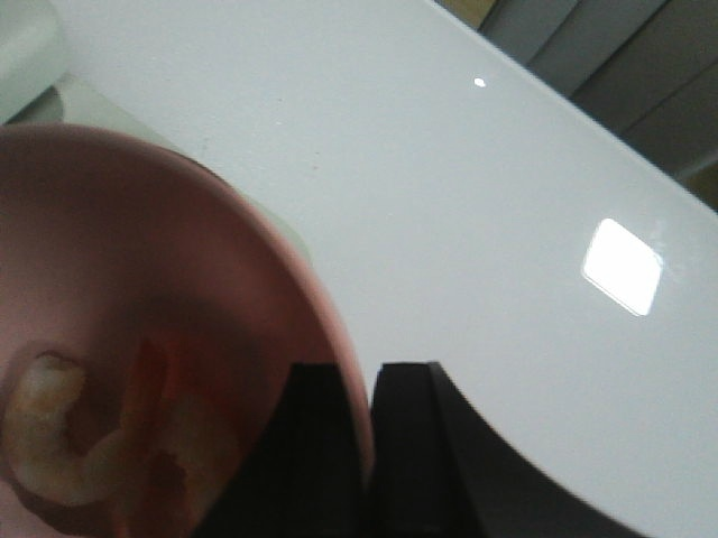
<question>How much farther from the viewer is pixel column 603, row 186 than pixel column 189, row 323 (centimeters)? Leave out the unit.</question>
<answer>41.9</answer>
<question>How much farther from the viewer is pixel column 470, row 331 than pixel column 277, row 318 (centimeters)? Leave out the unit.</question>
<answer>30.0</answer>
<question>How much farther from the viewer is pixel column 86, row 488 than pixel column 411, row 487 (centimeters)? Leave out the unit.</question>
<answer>7.4</answer>
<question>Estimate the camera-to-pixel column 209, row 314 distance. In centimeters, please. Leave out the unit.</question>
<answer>15.1</answer>
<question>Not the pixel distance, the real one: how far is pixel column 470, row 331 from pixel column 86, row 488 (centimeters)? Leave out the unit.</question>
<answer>33.9</answer>
